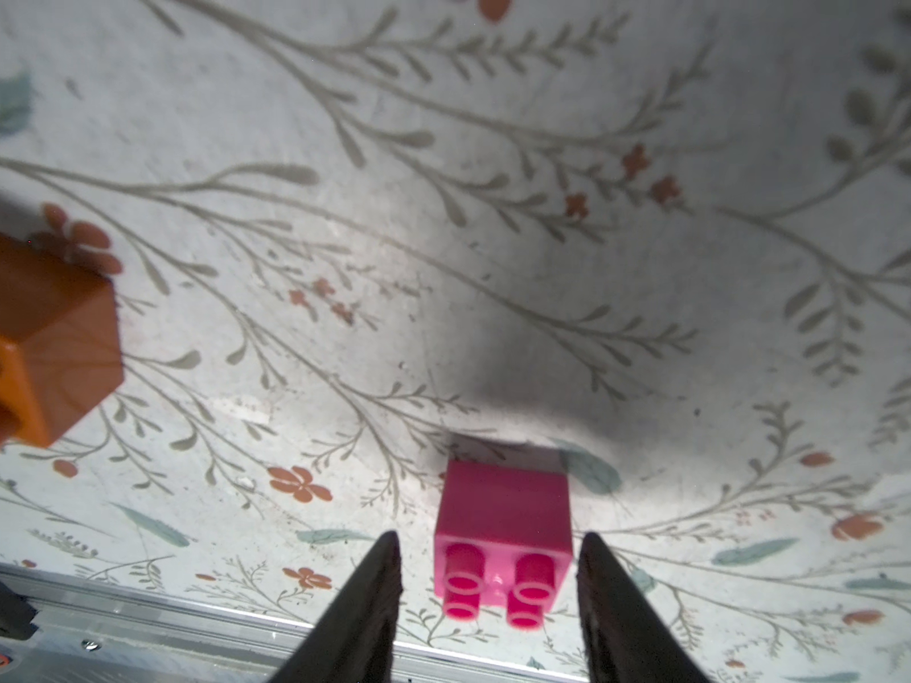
Question: Find the true width of the pink lego brick. (in cm) Answer in JSON.
Answer: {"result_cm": 3.1}

Question: distance from camera to the pink lego brick? (in cm) Answer in JSON.
Answer: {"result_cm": 9.0}

